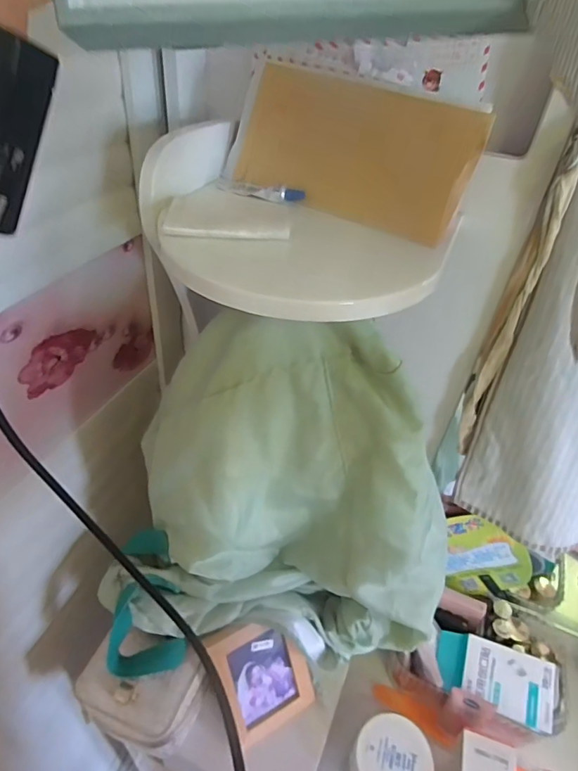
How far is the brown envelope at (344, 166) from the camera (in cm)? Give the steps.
Edge pixels: (243, 112), (468, 183)
True span ≈ 20.7 cm
Span in pixels = √((468 − 243)² + (183 − 112)²) = 236 px
Focal length ≈ 470 px
Distance from the camera = focal length × true span / span in pixels = 470 × 20.7 / 236 = 41.2 cm
